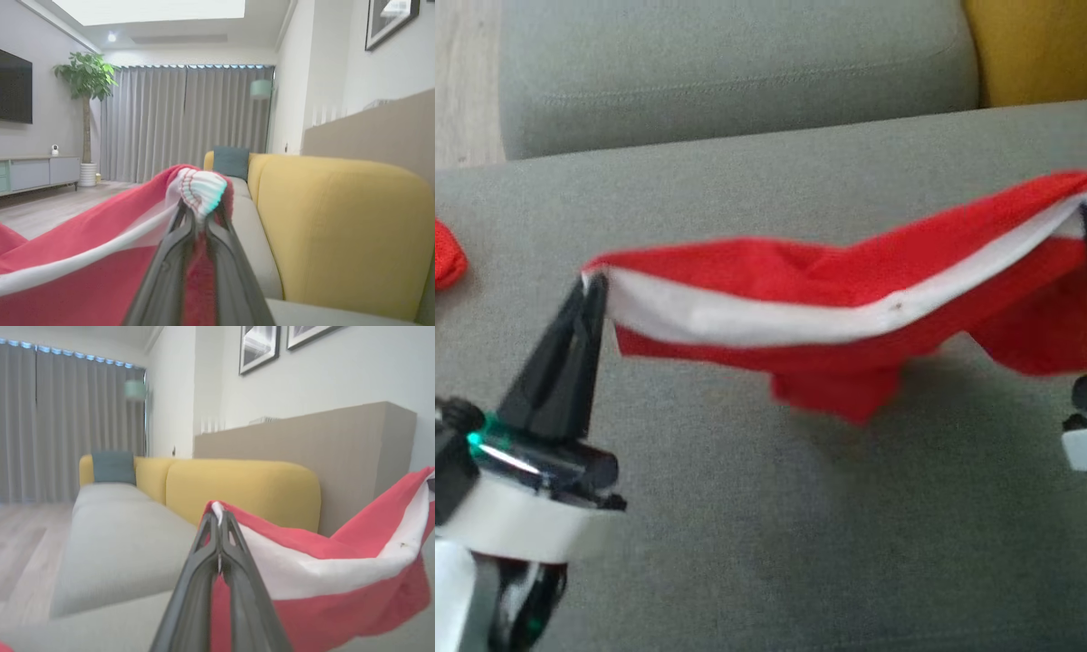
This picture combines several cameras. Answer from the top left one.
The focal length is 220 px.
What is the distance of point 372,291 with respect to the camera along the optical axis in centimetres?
53.4

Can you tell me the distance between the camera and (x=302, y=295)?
0.576 meters

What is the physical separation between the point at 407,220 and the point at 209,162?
2.564 m

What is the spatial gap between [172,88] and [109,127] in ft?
4.452

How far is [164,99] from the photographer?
3.955 m

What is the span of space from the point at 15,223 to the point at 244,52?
3.806 metres

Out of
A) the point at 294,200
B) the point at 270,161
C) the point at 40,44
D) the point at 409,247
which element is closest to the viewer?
the point at 409,247

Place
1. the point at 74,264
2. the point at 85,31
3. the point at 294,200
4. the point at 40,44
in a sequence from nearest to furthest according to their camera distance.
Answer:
the point at 74,264, the point at 294,200, the point at 40,44, the point at 85,31

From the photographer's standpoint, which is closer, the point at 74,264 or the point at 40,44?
the point at 74,264

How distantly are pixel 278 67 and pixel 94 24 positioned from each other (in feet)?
8.691

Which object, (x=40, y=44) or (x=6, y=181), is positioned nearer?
(x=6, y=181)

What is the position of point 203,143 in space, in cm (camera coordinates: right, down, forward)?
(-24.7, -34.9, 393.5)

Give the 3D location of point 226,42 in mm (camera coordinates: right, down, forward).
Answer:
(131, -1917, 3716)

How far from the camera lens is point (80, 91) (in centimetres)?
322.8

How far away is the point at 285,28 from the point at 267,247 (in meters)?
3.065

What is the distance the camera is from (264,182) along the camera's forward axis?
136.3 cm

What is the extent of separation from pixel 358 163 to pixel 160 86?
151.73 inches

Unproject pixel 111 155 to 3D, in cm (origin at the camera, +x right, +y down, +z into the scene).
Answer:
(-198.2, -14.4, 405.1)

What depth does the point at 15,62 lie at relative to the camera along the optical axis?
228.8 centimetres

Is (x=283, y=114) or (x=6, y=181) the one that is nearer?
(x=6, y=181)

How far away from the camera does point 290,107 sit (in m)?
2.396

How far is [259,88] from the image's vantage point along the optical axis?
3282mm

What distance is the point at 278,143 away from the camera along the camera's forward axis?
2.846 metres
